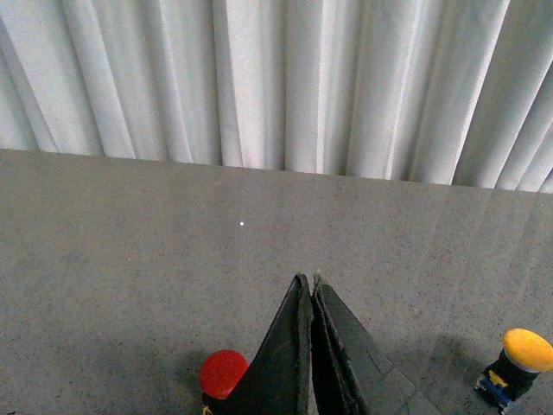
<question>What's the distance from my viewpoint to the table @ column 130, row 243?
A. 50 cm
B. 86 cm</question>
<answer>A.</answer>
<question>Which is farther from the spot the photo was taken from, the yellow button @ column 527, row 347 or the point at column 357, row 303?
A. the point at column 357, row 303
B. the yellow button @ column 527, row 347</question>
<answer>A.</answer>
<question>Distance, the red button @ column 223, row 373 to the yellow button @ column 527, row 347?
A. 47 cm
B. 24 cm
C. 91 cm
D. 13 cm</question>
<answer>B.</answer>
